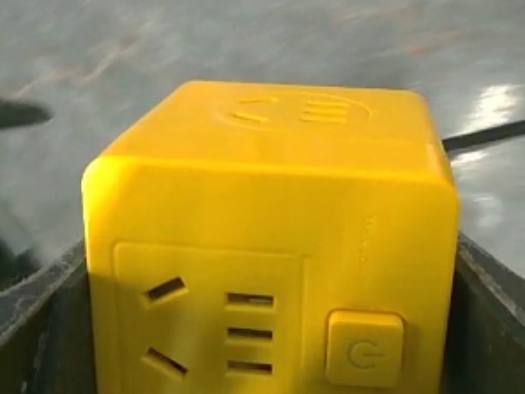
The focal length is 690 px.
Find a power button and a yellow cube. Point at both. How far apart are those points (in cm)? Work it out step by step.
Power button: at (365, 340), depth ≈ 10.7 cm
Yellow cube: at (271, 225), depth ≈ 10.4 cm
Offset in the image plane ≈ 2.3 cm
Depth offset = 10.7 - 10.4 = 0.3 cm
Distance = √(offset in the image plane² + depth offset²) = √(2.3² + 0.3²) = 2.3 cm
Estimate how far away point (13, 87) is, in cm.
57.9
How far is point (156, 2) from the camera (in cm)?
49.6
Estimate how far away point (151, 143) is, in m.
0.112
